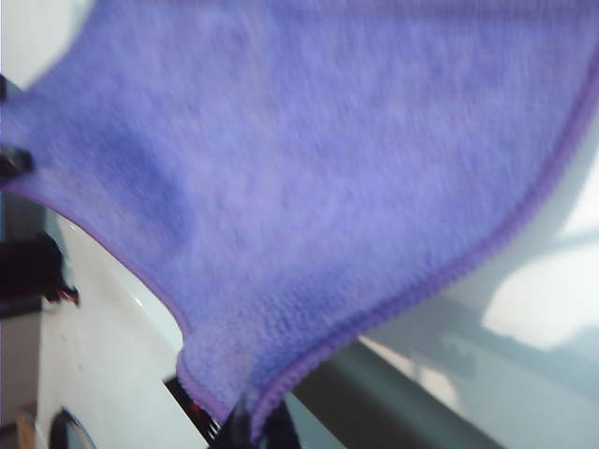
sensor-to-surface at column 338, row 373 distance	182 millimeters
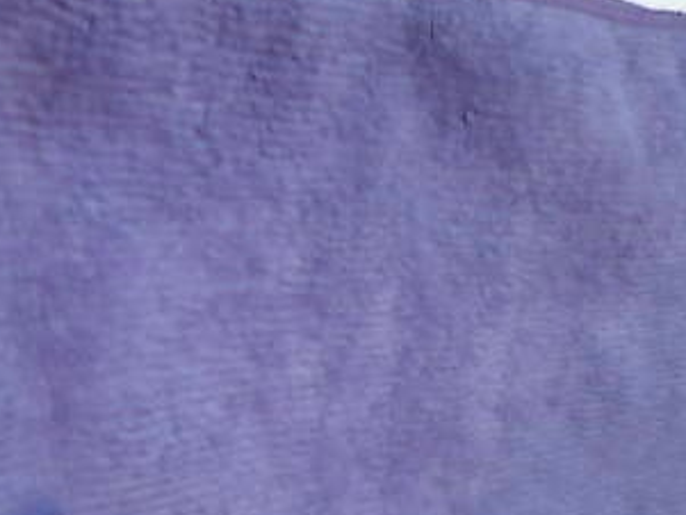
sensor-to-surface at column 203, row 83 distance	154 millimeters
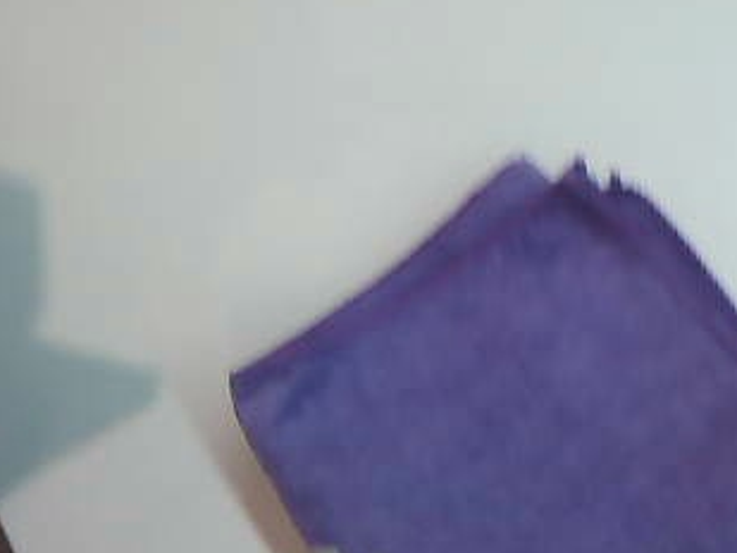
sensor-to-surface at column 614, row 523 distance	341 millimeters
